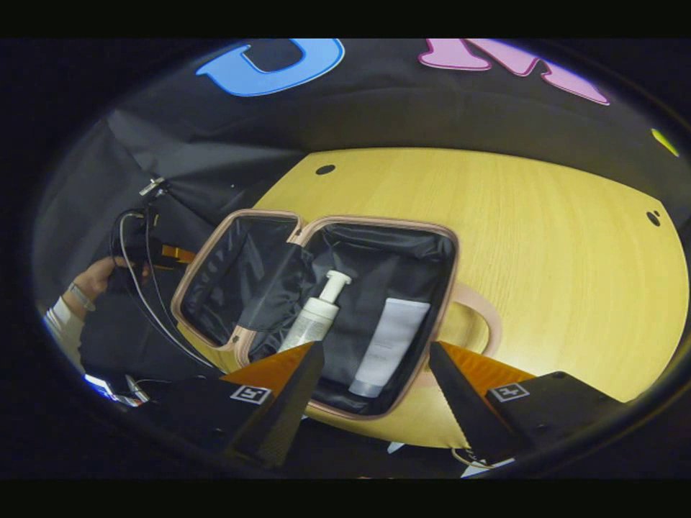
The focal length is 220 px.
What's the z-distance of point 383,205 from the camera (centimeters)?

38.8 centimeters

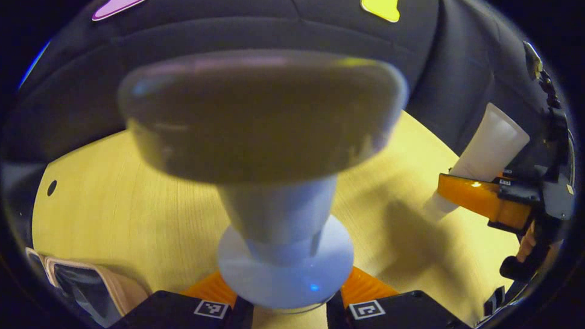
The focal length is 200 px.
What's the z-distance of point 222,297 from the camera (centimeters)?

6.8 centimeters

